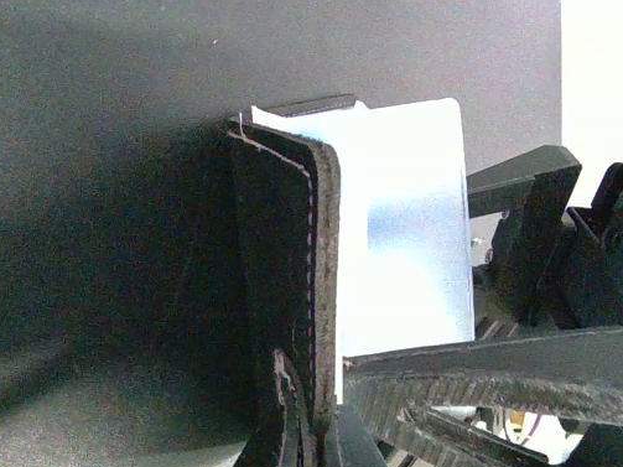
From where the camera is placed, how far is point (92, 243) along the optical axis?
0.363 ft

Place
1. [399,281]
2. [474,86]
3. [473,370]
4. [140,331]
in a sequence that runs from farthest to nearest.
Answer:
[474,86] → [399,281] → [140,331] → [473,370]

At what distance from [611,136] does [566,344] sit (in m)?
0.584

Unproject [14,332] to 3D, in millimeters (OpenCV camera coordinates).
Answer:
(-61, 20, 97)

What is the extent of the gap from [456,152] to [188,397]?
0.356 ft

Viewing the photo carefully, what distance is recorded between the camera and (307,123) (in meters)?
0.166

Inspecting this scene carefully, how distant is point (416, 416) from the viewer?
0.110 meters

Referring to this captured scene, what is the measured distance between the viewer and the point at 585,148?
59.2 centimetres

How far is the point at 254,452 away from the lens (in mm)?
69

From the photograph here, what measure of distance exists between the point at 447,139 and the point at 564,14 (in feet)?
1.691

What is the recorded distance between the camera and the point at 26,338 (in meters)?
0.099

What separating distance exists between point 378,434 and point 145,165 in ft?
0.284

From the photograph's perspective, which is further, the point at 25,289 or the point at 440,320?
the point at 440,320

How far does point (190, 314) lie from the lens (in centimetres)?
13.3

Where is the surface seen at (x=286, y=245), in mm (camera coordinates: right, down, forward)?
(-5, 2, 92)

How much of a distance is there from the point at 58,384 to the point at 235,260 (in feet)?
0.196

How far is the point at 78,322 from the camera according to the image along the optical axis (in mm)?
108

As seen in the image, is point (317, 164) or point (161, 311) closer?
point (317, 164)

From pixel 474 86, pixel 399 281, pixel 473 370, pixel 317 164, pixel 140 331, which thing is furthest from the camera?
pixel 474 86

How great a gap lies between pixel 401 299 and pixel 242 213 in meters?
0.058

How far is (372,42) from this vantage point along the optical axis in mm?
211

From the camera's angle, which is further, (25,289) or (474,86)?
(474,86)

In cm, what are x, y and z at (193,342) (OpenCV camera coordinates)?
(-3.3, 3.1, 13.5)
